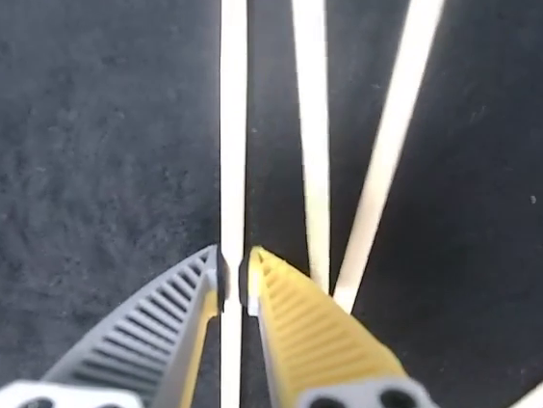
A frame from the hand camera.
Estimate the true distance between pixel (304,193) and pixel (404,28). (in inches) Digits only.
1.7
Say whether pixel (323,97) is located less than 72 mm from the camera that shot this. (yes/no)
no
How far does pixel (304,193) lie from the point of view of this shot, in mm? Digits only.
111
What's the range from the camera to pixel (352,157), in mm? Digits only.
106
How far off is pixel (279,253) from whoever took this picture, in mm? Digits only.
119
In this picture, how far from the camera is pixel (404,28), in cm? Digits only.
9.1
